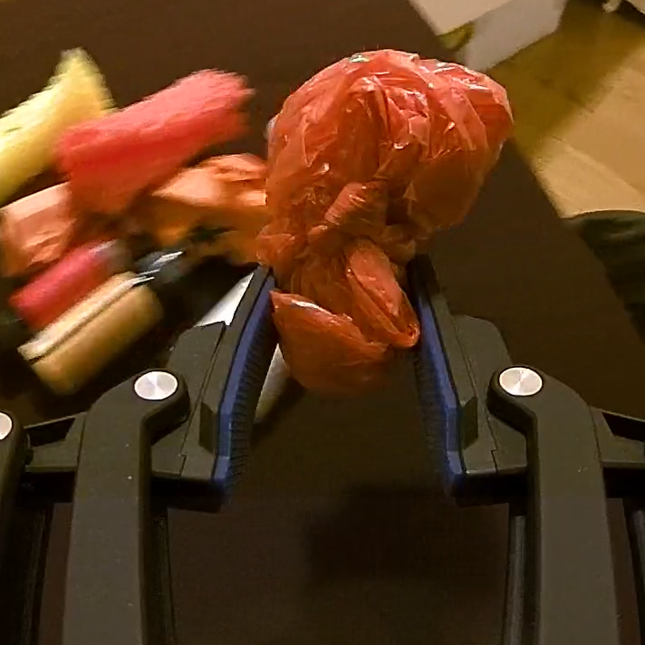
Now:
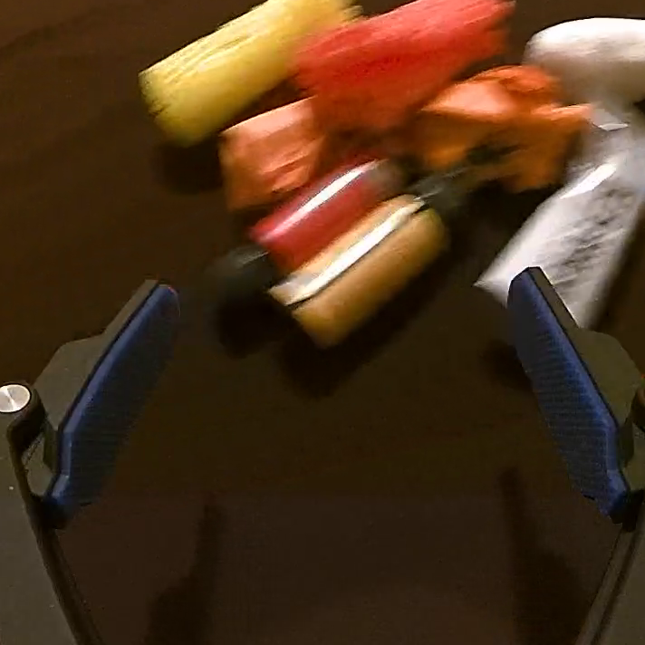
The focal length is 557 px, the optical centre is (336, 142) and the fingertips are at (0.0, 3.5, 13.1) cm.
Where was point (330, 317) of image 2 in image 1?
[61, 371]
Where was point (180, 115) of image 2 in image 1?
out of view
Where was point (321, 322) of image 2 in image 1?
[54, 375]
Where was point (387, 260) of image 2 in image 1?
[108, 326]
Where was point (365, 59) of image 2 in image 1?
[98, 154]
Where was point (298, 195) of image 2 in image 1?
[52, 267]
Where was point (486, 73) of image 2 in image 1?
[212, 160]
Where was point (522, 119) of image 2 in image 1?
[230, 204]
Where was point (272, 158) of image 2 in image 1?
[32, 235]
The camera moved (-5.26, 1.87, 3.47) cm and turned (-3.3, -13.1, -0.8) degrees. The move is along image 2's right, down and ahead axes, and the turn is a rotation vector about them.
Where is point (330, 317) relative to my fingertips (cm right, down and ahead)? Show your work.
Match in image 1: (61, 371)
Lens distortion: too large to triangulate
Estimated depth ≈ 14.5 cm
Right of the camera ≈ -0.2 cm
Down from the camera ≈ 4.7 cm
Offset = (right, down, depth) - fingertips = (-0.2, 4.7, 14.5) - (0.0, 3.5, 13.1) = (-0.2, 1.2, 1.4) cm
Would the fingertips close on that exact spot? maybe
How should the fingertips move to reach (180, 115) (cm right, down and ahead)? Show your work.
Match in image 1: out of view, so can't triangulate
Estimated depth ≈ 20.5 cm
Right of the camera ≈ -5.9 cm
Down from the camera ≈ -1.0 cm
Offset = (right, down, depth) - fingertips = (-5.9, -1.0, 20.5) - (0.0, 3.5, 13.1) = (-5.9, -4.5, 7.4) cm
Would the fingertips close on that exact spot? no
